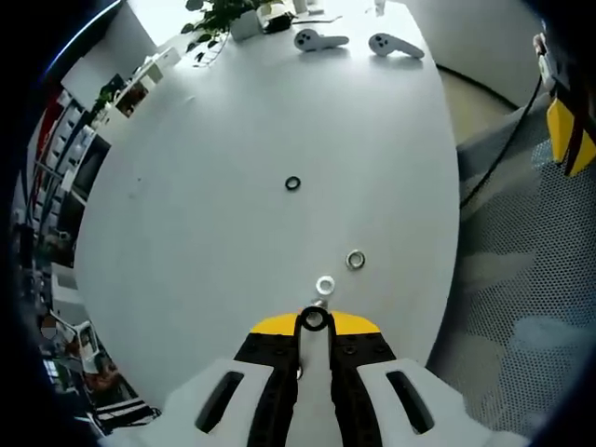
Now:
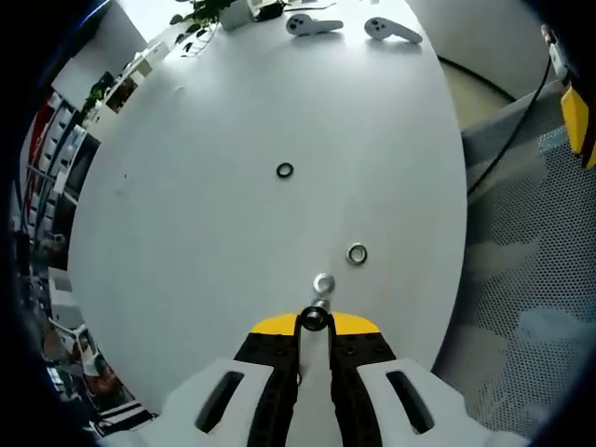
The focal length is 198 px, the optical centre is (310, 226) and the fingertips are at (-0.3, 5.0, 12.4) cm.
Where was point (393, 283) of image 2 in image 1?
[388, 288]
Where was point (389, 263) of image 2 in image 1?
[386, 270]
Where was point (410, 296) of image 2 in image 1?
[404, 301]
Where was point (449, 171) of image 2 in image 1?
[443, 185]
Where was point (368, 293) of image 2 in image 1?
[365, 296]
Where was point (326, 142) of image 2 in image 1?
[330, 157]
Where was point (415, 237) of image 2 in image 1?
[410, 247]
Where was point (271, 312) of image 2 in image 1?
[272, 312]
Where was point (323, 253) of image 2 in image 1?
[325, 259]
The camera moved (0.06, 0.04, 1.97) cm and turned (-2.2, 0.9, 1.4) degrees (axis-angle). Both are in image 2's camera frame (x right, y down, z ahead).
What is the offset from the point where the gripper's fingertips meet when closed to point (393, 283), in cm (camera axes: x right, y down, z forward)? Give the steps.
In image 1: (388, 288)
Lens distortion: small
With the camera's turn undone = (388, 288) rotated by (2.2, -0.9, -1.4) degrees = (385, 278)
Parallax in x = 385 − 393 = -8 px, too small to triangulate
Depth by eye ≈ 16.6 cm
Right of the camera ≈ 7.7 cm
Down from the camera ≈ 5.2 cm
From the fingertips = (right, down, depth) − fingertips = (7.7, 5.2, 16.6) − (-0.3, 5.0, 12.4) = (8.0, 0.2, 4.2) cm
If I closed now, would that point be between the fingertips? no
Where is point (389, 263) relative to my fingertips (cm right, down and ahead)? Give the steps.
In image 1: (386, 270)
Lens distortion: small
With the camera's turn undone = (386, 270) rotated by (2.2, -0.9, -1.4) degrees = (383, 260)
Parallax in x = 383 − 389 = -6 px, too small to triangulate
Depth by eye ≈ 17.1 cm
Right of the camera ≈ 7.3 cm
Down from the camera ≈ 3.4 cm
From the fingertips = (right, down, depth) − fingertips = (7.3, 3.4, 17.1) − (-0.3, 5.0, 12.4) = (7.6, -1.6, 4.7) cm
If I closed now, would that point be between the fingertips? no
